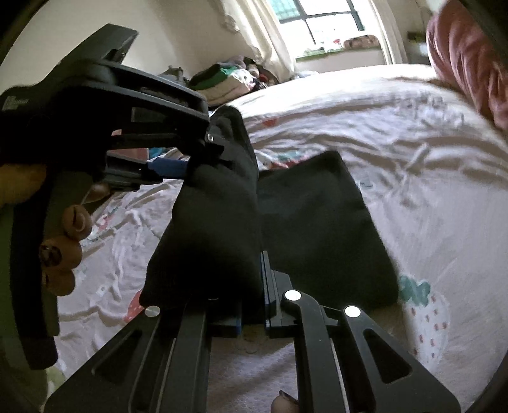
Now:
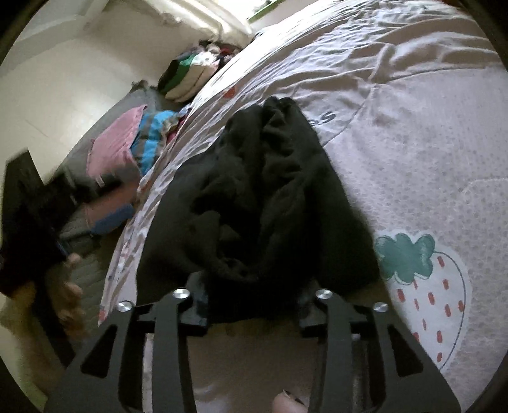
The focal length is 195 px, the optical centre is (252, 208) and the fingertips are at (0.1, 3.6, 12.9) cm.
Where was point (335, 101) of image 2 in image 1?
[374, 174]
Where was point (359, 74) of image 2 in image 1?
[398, 161]
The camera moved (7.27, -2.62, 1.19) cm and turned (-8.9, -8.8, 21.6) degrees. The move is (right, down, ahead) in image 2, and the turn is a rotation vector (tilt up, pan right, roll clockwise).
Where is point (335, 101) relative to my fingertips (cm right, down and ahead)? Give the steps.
In image 1: (374, 174)
Lens distortion: too large to triangulate
Estimated depth ≈ 17.0 cm
Right of the camera ≈ 8.8 cm
Down from the camera ≈ -11.3 cm
From the fingertips = (right, down, depth) - fingertips = (8.8, -11.3, 17.0) - (0.1, 3.6, 12.9) = (8.7, -14.9, 4.1) cm
Between the fingers? no
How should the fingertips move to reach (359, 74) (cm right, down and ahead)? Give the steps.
In image 1: (398, 161)
Lens distortion: too large to triangulate
Estimated depth ≈ 15.1 cm
Right of the camera ≈ 11.7 cm
Down from the camera ≈ -14.6 cm
From the fingertips = (right, down, depth) - fingertips = (11.7, -14.6, 15.1) - (0.1, 3.6, 12.9) = (11.6, -18.2, 2.2) cm
Between the fingers? no
